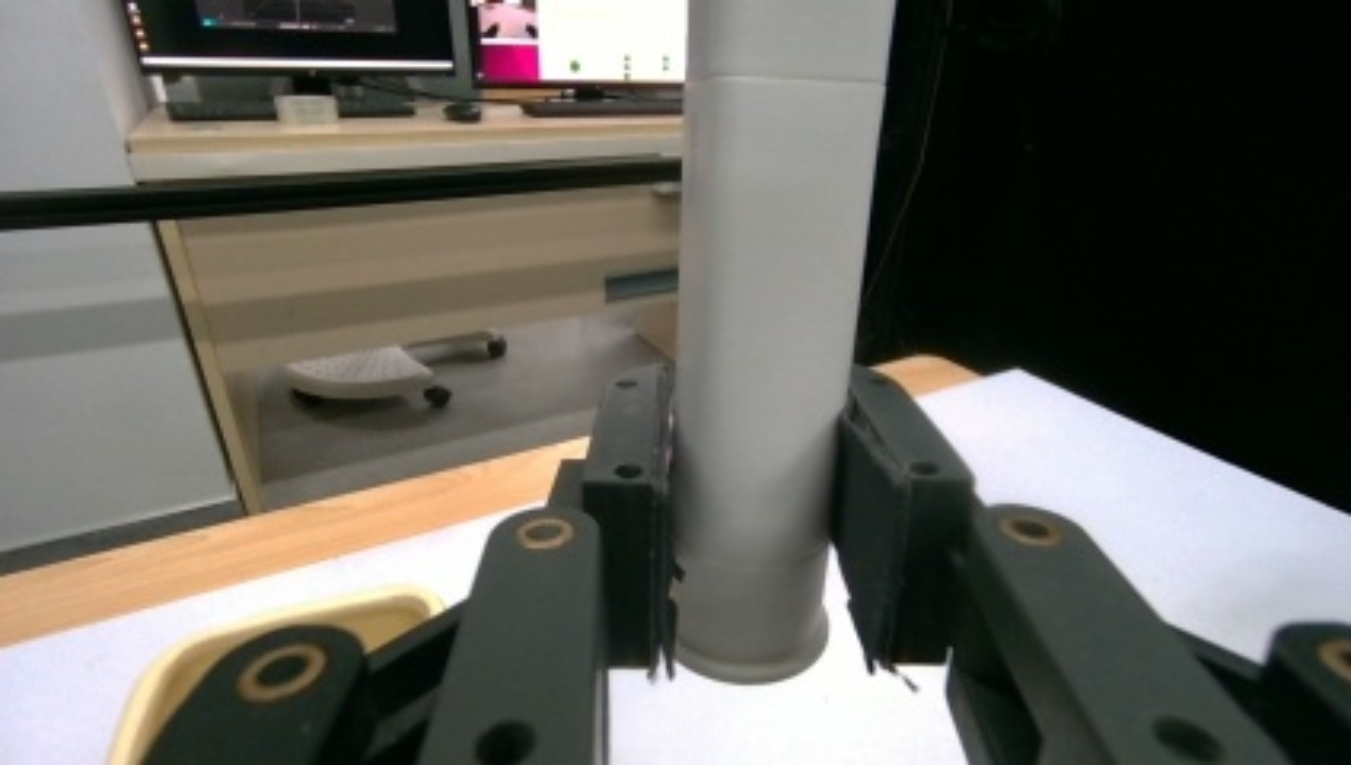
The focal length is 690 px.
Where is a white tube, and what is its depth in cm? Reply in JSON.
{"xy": [785, 81], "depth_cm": 7.7}
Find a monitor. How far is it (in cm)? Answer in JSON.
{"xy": [297, 39], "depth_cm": 141.9}
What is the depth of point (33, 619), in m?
0.371
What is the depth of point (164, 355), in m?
1.166
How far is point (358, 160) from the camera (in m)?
1.174
